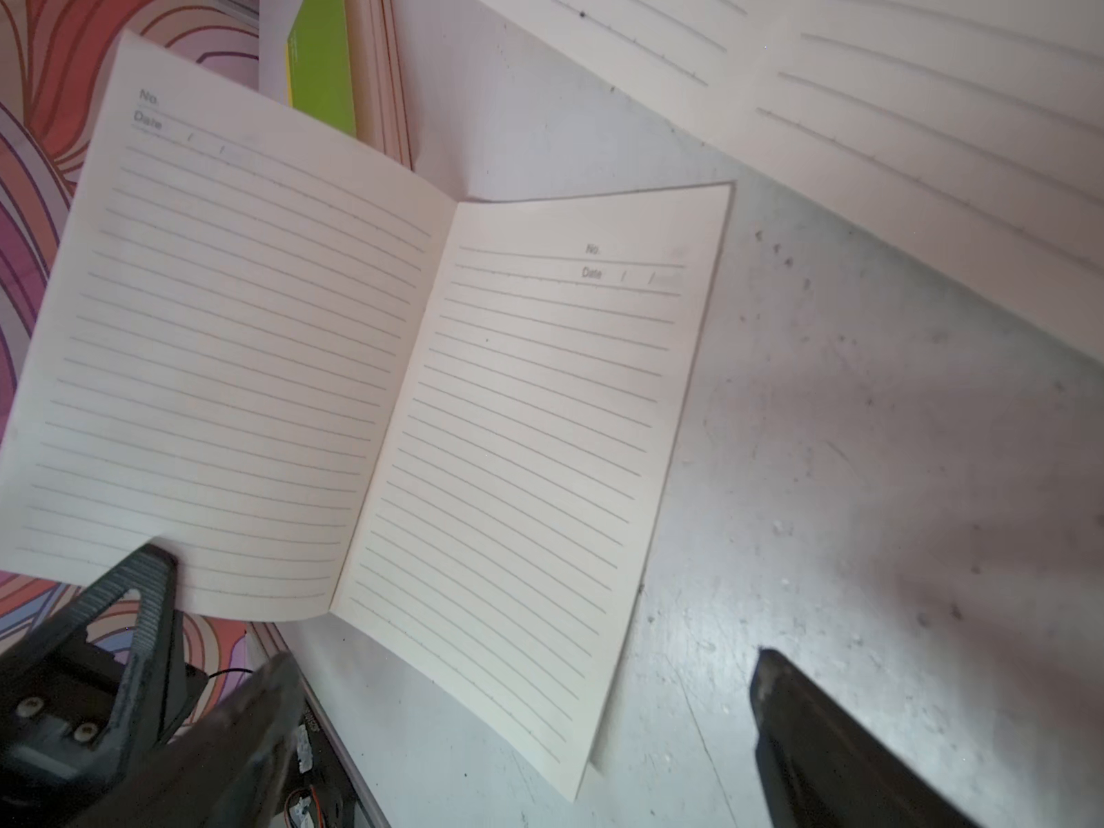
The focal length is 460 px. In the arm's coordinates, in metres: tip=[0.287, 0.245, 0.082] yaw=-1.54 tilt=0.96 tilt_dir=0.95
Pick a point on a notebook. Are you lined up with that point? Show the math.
Notebook: at (390, 360)
Spot straight below the gripper: (709, 601)
Error right in the image ≈ -0.160 m
Error up in the image ≈ 0.085 m
Image right, in the arm's axes = (cos(yaw), sin(yaw)) = (cos(-1.54), sin(-1.54)) = (0.031, -1.000)
Image up, in the arm's axes = (-sin(yaw), cos(yaw)) = (1.000, 0.031)
Move = error right × image right + error up × image up = -0.160 × (0.031, -1.000) + 0.085 × (1.000, 0.031) = (0.080, 0.163) m
Goal = tip + move = (0.287, 0.245) + (0.080, 0.163) = (0.367, 0.408) m
Distance to move = √(0.080² + 0.163²) = 0.182 m
Lined up (within 0.02 m)? 0.182 ≥ 0.02, so no
